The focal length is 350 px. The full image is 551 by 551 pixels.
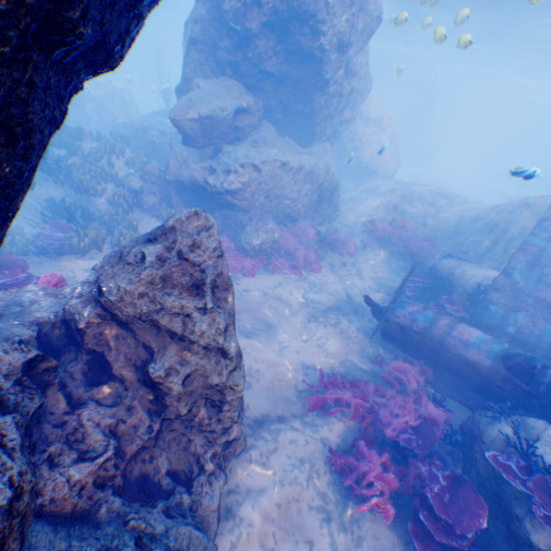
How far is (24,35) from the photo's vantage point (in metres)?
1.90

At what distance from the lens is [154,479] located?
186 inches

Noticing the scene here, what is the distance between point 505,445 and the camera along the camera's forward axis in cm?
656

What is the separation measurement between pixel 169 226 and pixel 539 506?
6831 mm

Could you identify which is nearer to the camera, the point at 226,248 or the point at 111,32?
the point at 111,32

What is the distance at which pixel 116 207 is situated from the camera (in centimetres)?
1424

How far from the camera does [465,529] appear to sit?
17.9 feet

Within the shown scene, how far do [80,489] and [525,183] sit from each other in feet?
209

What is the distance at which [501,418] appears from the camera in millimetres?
7246

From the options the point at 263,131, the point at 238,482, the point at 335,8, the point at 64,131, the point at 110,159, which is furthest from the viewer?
the point at 64,131

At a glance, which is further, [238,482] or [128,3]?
[238,482]

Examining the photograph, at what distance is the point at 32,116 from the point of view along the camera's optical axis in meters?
2.31

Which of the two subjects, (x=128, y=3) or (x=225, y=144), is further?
(x=225, y=144)

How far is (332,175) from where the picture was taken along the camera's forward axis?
1632cm

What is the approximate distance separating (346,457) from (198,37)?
14738 mm

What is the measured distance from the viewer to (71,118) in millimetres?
25780

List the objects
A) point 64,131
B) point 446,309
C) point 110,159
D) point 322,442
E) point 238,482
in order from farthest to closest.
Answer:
1. point 64,131
2. point 110,159
3. point 446,309
4. point 322,442
5. point 238,482

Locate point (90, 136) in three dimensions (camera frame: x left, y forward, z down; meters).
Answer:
(10.19, 19.28, -7.55)

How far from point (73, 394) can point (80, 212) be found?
36.2 ft

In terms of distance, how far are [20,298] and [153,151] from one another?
15.1m

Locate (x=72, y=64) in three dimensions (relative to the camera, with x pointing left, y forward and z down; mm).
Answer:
(1510, 2632, -1557)

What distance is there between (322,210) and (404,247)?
400 centimetres

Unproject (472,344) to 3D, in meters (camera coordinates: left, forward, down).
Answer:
(-4.77, 8.49, 1.68)
